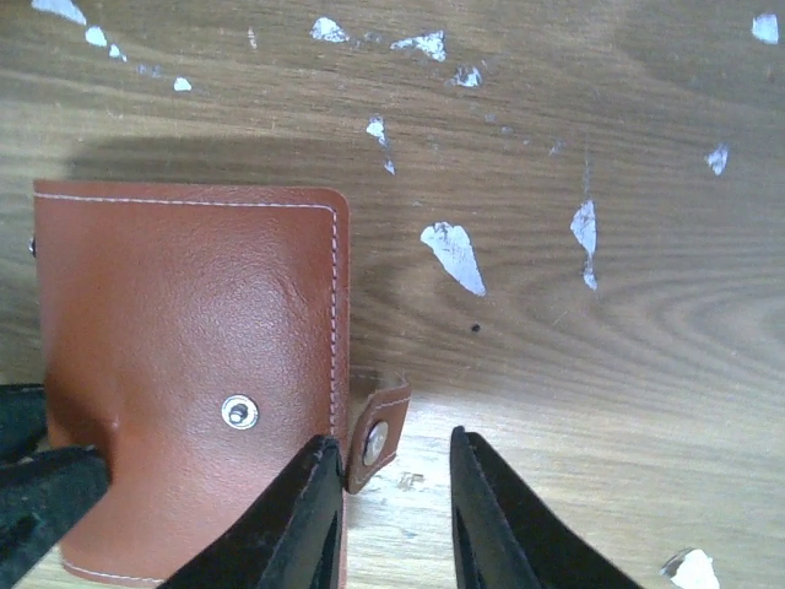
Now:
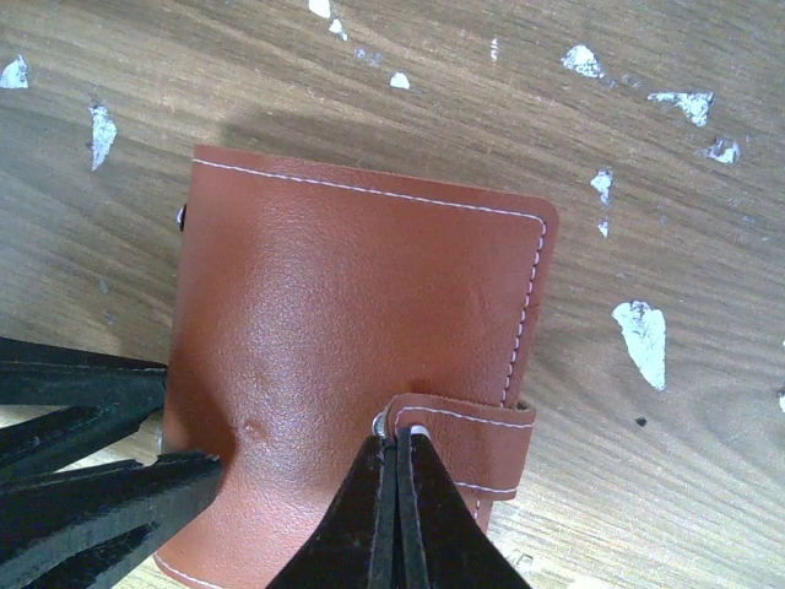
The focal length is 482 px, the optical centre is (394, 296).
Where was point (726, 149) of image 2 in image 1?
[469, 74]
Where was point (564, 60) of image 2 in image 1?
[313, 33]
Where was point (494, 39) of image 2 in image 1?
[250, 30]
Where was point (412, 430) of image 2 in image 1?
moved
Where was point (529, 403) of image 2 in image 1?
[374, 336]
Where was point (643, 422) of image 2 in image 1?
[477, 328]
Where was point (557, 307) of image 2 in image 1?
[372, 245]
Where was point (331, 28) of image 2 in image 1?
[111, 54]
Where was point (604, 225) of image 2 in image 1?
[389, 164]
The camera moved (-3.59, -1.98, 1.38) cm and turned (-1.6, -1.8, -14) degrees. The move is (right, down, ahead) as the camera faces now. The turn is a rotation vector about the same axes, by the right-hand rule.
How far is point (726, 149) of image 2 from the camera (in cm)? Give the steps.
Match in image 1: (469, 74)
Lens distortion: small
Corrected for the turn = (469, 74) rotated by (1.6, 1.8, 14) degrees = (540, 83)
Shift in x = 540 - 726 = -186 px
Pixels from centre = 540 - 394 = 146 px
Depth = (focal length * move right - pixels from centre * move ahead) / shift = (482 * (-3.59) - 146 * 1.38) / (-186) = (-1730.38 - 201.48) / (-186) = -1931.86 / (-186) = 10.4 cm
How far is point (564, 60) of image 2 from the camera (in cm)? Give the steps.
Match in image 1: (313, 33)
Lens distortion: small
Corrected for the turn = (313, 33) rotated by (1.6, 1.8, 14) degrees = (396, 6)
Shift in x = 396 - 564 = -168 px
Pixels from centre = 396 - 394 = 2 px
Depth = (focal length * move right - pixels from centre * move ahead) / shift = (482 * (-3.59) - 2 * 1.38) / (-168) = (-1730.38 - 2.76) / (-168) = -1733.14 / (-168) = 10.3 cm
